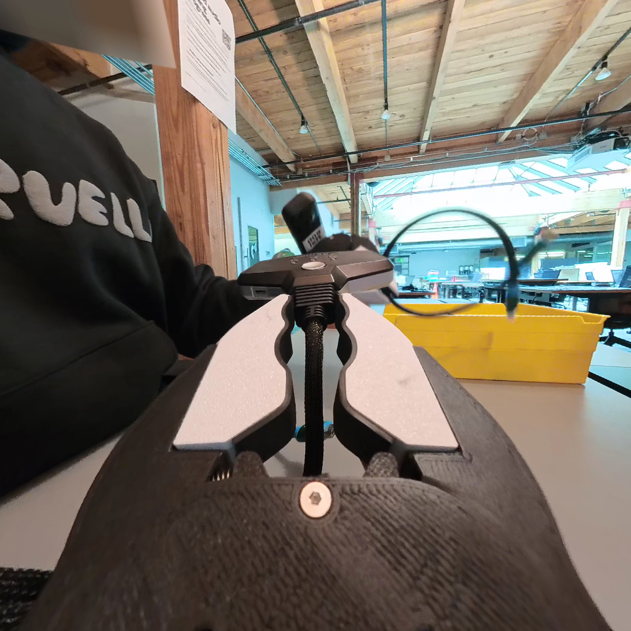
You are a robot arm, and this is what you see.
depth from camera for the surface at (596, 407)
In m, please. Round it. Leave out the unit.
0.32

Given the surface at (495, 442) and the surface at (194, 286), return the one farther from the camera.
surface at (194, 286)

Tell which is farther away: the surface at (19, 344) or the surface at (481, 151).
surface at (481, 151)

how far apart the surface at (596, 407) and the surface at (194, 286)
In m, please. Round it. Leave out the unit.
0.60

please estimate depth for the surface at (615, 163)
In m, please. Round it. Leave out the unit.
4.56

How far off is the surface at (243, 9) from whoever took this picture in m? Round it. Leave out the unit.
2.47

